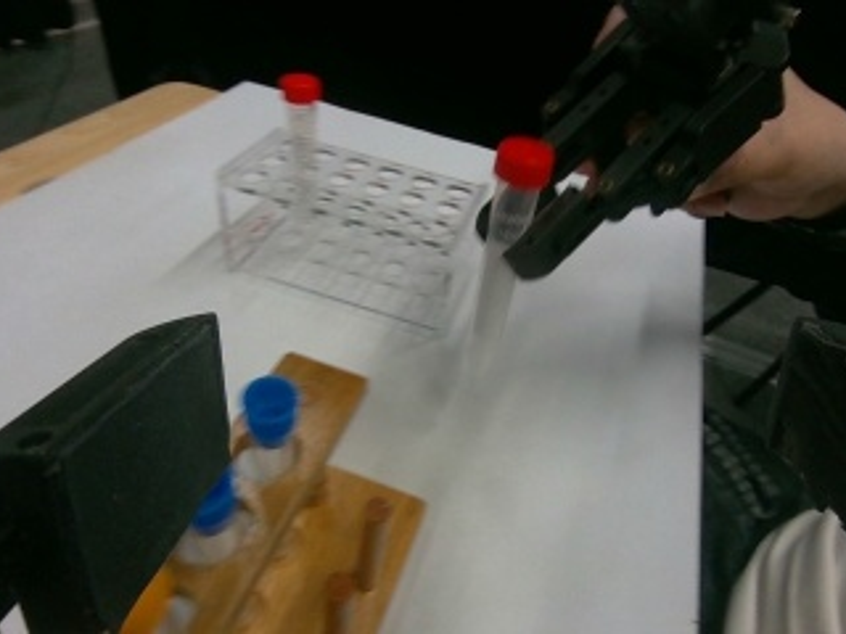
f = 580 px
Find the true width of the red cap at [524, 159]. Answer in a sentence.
Edge to edge, the red cap at [524, 159] spans 0.019 m.
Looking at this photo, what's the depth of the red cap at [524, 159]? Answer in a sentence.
The estimated depth of the red cap at [524, 159] from the camera is 0.204 m.
